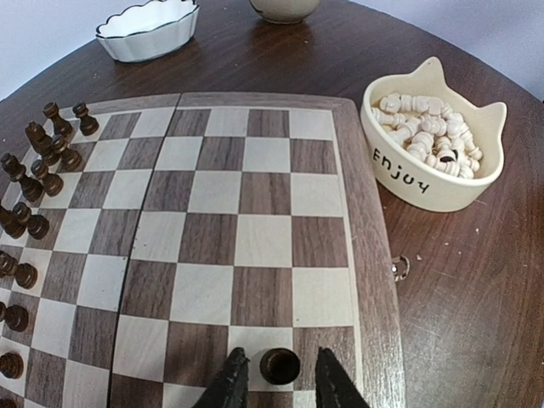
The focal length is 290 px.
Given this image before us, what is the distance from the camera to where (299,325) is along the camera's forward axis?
0.421 feet

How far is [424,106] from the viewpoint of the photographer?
21.4 centimetres

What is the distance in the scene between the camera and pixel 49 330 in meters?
0.114

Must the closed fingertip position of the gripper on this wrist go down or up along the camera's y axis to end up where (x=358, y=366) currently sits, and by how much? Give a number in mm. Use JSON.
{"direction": "down", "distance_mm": 20}

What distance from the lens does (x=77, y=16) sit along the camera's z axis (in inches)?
12.53

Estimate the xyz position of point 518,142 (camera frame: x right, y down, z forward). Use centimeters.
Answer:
(28.4, -8.3, 25.4)

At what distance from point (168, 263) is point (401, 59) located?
0.365 meters

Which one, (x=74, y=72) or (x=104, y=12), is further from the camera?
(x=104, y=12)

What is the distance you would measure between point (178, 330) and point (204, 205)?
7.1cm

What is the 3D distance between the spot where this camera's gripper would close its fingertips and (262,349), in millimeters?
31

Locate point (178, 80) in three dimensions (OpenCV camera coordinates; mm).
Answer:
(-107, -139, 268)

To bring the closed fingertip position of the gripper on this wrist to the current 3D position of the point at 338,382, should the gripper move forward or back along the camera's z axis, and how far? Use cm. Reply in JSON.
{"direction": "back", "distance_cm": 2.4}

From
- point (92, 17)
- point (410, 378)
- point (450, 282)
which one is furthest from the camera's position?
point (92, 17)

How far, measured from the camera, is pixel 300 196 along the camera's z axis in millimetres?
166

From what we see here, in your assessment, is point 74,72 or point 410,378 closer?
point 410,378

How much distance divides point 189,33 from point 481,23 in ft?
1.605

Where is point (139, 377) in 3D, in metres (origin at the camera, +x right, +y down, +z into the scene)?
(-0.066, 0.078, 0.109)

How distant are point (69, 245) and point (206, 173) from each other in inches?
3.87

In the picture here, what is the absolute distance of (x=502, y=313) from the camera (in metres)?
0.153

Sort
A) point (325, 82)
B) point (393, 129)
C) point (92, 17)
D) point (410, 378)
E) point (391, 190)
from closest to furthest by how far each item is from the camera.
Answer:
point (410, 378) < point (391, 190) < point (393, 129) < point (325, 82) < point (92, 17)

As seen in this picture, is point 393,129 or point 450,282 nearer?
point 450,282

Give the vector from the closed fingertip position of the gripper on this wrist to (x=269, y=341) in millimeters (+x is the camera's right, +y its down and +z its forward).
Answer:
(-6, 7, 31)

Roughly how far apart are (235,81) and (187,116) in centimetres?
9.4

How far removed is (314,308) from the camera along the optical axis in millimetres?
133

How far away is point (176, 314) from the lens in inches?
4.99

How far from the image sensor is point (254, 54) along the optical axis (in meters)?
0.300

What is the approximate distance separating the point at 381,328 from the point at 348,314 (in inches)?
0.73
